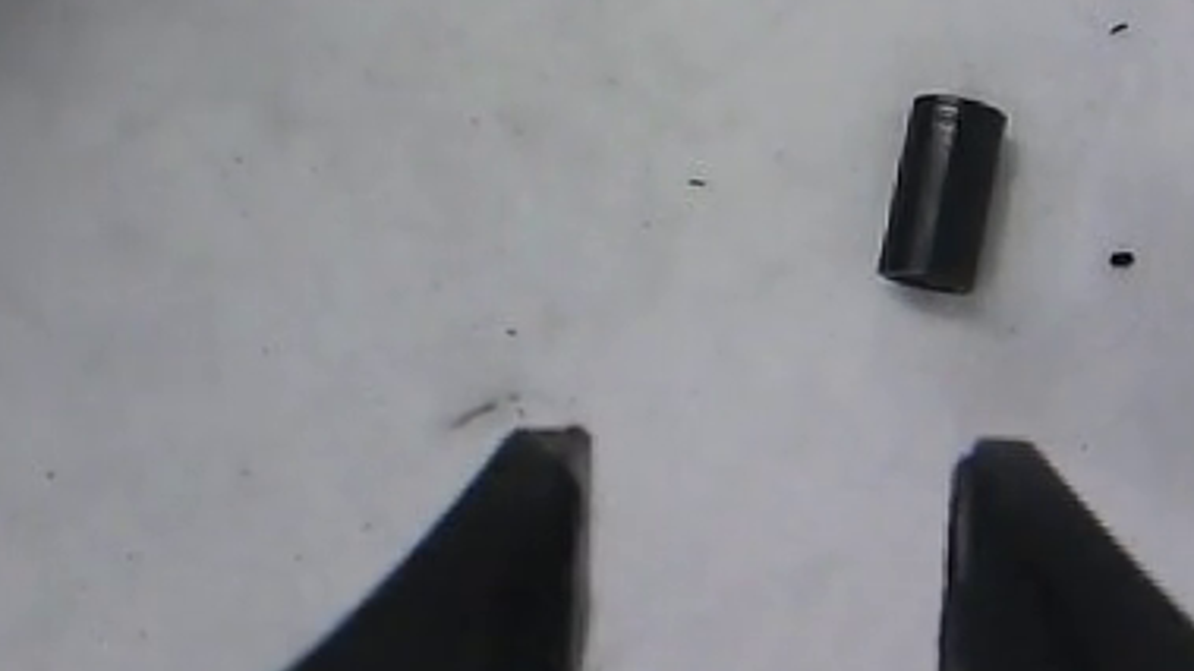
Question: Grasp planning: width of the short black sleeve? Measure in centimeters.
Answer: 1.8 cm

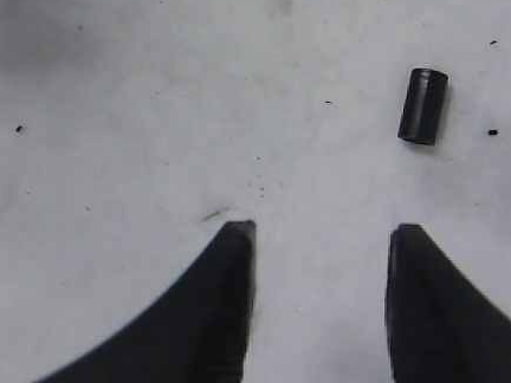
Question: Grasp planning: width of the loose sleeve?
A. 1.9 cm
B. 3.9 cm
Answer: A. 1.9 cm

